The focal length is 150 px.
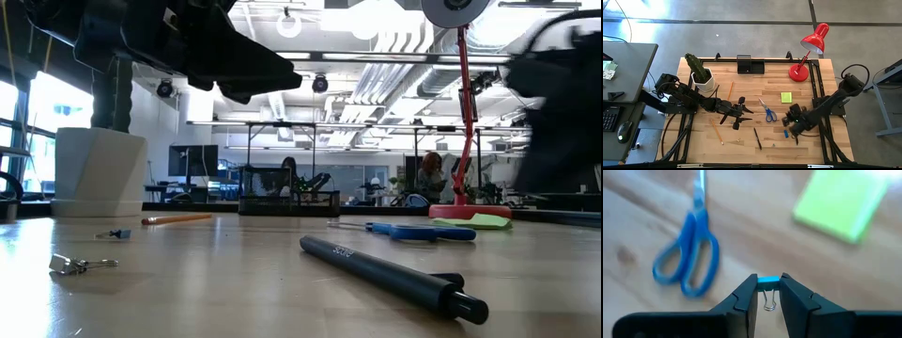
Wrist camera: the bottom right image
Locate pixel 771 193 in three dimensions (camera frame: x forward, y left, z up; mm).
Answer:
(185, -20, 75)

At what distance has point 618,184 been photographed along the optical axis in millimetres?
231

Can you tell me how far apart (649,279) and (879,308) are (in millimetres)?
240

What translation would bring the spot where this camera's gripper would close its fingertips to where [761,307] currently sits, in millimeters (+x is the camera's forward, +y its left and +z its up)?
(40, 5, -34)

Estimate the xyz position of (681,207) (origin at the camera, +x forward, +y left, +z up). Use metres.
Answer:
(0.200, 0.098, 0.063)

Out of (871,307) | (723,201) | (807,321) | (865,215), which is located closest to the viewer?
(807,321)

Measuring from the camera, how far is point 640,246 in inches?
7.57

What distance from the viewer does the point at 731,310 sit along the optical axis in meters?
0.058

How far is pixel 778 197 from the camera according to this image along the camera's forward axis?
182 millimetres

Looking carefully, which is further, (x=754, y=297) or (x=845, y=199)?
(x=845, y=199)

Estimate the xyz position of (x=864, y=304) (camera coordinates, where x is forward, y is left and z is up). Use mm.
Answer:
(137, -99, -45)

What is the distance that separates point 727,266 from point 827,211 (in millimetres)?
127

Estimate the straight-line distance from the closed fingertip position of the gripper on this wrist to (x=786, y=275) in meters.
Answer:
0.014

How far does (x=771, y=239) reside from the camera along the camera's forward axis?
0.551 feet

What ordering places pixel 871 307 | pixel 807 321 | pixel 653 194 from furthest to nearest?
1. pixel 653 194
2. pixel 871 307
3. pixel 807 321

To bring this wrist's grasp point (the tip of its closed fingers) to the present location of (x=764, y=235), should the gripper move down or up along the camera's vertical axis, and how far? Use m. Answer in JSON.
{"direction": "up", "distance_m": 0.040}

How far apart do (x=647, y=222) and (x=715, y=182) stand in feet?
0.345

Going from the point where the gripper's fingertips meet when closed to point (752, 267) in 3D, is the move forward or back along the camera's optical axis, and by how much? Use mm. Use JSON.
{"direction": "forward", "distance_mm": 53}

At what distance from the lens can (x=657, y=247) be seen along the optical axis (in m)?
0.188

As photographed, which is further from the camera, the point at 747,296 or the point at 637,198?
the point at 637,198

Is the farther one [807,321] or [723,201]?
[723,201]

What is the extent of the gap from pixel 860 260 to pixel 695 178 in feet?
0.743

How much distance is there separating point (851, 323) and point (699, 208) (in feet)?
0.635

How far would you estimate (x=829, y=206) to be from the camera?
16.9 cm

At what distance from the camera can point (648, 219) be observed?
0.203m

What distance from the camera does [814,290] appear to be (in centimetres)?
14.7

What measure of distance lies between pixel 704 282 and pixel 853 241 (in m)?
0.160
